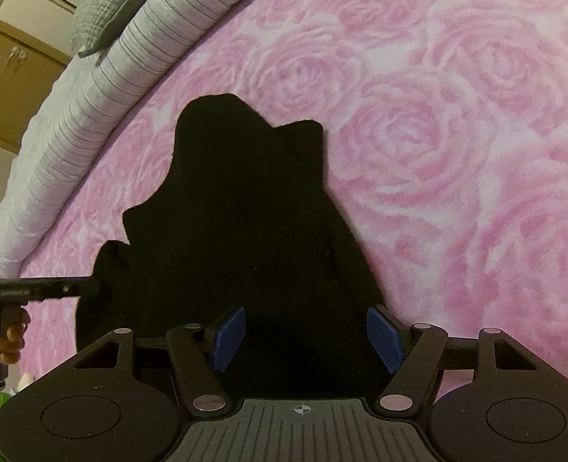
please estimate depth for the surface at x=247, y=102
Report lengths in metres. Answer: 0.298 m.
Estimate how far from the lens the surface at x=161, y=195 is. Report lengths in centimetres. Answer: 33.1 cm.
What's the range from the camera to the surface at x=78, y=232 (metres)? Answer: 0.495 m.
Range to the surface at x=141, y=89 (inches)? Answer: 17.2 in.
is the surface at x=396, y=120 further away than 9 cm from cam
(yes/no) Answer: Yes.
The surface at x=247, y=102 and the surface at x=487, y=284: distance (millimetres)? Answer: 266 mm.
